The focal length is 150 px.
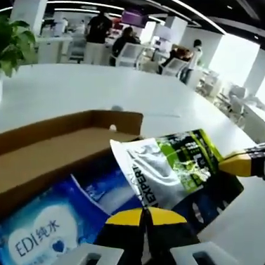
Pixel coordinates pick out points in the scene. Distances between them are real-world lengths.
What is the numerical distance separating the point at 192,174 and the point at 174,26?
20.409 ft

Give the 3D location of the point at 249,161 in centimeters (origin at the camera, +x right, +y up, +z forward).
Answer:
(13.8, -3.2, 13.6)

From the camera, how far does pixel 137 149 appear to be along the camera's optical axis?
151mm

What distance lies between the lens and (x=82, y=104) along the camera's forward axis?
47.0cm

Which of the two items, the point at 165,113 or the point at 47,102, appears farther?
the point at 165,113

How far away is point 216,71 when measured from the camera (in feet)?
14.62

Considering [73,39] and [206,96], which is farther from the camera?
[206,96]

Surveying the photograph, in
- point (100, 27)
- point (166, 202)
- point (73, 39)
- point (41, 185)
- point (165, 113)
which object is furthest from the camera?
point (73, 39)

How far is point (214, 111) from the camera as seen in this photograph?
2.522 feet

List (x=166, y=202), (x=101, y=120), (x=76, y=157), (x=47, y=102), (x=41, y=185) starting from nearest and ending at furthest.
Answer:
1. (x=166, y=202)
2. (x=41, y=185)
3. (x=76, y=157)
4. (x=101, y=120)
5. (x=47, y=102)

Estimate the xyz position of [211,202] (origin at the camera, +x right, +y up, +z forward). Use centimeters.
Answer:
(8.7, -7.7, 13.7)

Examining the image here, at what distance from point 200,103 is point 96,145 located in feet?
2.52

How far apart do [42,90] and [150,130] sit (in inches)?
17.52

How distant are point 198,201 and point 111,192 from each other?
107 mm

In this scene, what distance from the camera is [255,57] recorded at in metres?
3.12

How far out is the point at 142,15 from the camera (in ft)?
7.96

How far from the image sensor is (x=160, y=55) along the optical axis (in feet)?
11.14

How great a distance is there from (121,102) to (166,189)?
45.2 centimetres

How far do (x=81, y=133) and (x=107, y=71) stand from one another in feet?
2.22

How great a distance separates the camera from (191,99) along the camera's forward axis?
31.57 inches

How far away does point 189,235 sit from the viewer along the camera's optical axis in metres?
0.06

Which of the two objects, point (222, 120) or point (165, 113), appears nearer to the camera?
point (165, 113)

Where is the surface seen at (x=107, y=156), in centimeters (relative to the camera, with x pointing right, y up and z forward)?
(-3.6, -3.5, 20.9)
